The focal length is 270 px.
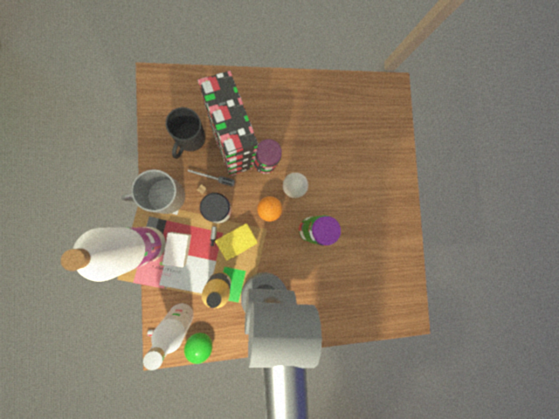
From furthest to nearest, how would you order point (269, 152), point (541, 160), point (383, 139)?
point (541, 160)
point (383, 139)
point (269, 152)

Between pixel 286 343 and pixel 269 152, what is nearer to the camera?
pixel 286 343

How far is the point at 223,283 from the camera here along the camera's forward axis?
0.59m

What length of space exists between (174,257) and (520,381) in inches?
83.38

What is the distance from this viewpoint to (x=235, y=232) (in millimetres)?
678

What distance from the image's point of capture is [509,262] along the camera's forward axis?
1.63 m

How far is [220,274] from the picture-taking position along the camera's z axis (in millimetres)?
665

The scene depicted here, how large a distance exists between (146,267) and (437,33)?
202.7 centimetres

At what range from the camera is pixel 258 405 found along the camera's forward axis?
1.36m

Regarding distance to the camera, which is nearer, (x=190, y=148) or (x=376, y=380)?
(x=190, y=148)

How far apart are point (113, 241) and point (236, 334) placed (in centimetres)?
40.9

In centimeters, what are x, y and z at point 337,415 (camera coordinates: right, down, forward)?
(30.4, 107.8, 141.3)

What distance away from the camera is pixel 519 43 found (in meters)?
1.74

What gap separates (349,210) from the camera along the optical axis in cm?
76.6

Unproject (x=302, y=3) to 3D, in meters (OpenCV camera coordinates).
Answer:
(0.131, -1.161, 1.523)

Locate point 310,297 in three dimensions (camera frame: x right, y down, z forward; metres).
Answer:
(0.084, 0.239, 0.734)

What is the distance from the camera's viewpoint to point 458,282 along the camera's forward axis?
1.57 m

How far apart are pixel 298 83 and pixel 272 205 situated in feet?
1.20

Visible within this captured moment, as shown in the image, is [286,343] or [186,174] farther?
[186,174]

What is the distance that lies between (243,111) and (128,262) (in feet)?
1.10

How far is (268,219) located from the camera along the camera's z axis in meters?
0.68

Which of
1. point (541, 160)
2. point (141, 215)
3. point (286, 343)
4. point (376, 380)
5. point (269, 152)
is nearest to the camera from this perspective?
point (286, 343)

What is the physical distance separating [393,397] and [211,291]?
4.795 ft
